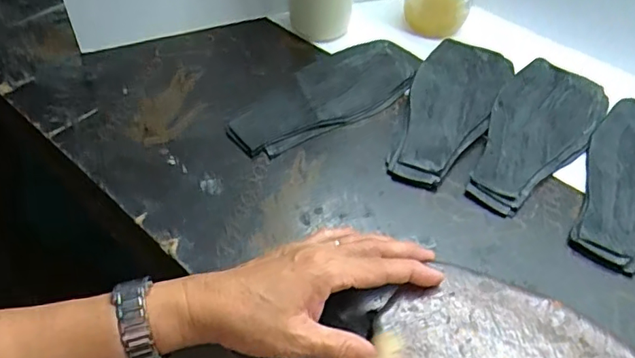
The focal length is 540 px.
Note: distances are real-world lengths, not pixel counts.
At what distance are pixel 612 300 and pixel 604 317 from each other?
16 millimetres

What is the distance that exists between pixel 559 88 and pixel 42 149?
0.51 meters

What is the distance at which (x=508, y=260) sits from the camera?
0.41m

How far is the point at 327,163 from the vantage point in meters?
0.46

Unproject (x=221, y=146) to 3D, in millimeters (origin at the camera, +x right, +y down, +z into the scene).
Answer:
(-82, -28, 467)

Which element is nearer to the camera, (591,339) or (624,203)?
(591,339)

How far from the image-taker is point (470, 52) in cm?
53.3

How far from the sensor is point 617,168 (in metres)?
0.45

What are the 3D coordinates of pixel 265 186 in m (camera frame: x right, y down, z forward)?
(-0.043, 0.006, 0.448)

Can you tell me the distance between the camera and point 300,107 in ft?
1.60

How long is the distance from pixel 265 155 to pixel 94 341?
0.21 metres

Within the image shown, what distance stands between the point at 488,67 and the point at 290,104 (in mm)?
197

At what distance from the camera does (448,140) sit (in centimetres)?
46.4

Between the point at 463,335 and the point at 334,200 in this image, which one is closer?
the point at 463,335

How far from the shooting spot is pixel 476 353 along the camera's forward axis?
342 millimetres

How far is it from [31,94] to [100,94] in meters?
0.07

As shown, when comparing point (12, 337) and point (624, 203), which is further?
point (624, 203)

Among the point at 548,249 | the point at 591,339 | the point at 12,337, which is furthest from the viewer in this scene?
the point at 548,249

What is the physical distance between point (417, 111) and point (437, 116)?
0.058 feet

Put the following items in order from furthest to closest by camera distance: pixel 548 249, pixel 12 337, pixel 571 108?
pixel 571 108 > pixel 548 249 > pixel 12 337

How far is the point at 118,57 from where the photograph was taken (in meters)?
0.56

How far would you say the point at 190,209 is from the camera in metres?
0.43

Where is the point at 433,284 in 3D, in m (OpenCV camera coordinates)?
(0.077, 0.070, 0.362)
